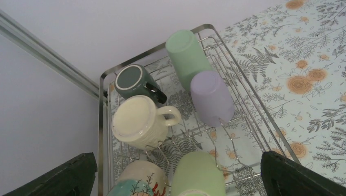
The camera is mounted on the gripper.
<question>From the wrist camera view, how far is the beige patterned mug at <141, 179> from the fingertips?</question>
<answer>210 mm</answer>
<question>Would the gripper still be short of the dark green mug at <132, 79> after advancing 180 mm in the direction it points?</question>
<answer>Yes</answer>
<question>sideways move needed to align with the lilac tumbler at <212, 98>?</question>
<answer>61 mm to the right</answer>
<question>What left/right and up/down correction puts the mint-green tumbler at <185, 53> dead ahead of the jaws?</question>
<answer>18 mm to the right; 5 mm up</answer>
